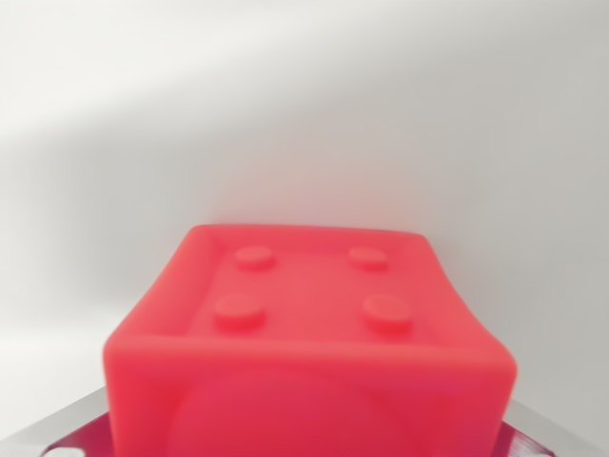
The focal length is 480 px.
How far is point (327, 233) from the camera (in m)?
0.10
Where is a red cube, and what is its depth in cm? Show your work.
Position in the image: (280, 340)
Edge pixels: (108, 341), (497, 341)
Size in pixels = 497 − 108 = 389 px
Actual size ≈ 5.5 cm
Depth = focal length × actual size ÷ size in pixels = 480 × 5.5 ÷ 389 = 6.8 cm
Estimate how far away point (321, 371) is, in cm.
6.6
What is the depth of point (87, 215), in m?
0.11
